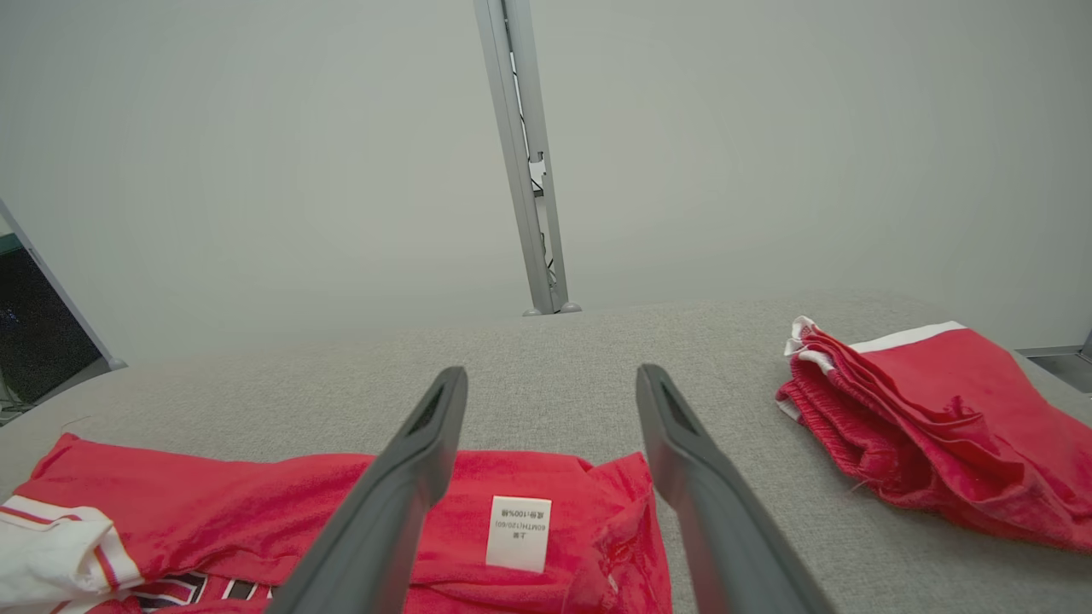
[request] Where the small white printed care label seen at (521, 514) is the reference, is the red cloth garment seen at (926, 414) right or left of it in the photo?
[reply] right
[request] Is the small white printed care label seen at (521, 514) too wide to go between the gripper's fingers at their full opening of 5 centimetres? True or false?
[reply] false
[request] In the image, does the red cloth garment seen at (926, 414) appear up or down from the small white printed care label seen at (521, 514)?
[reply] up
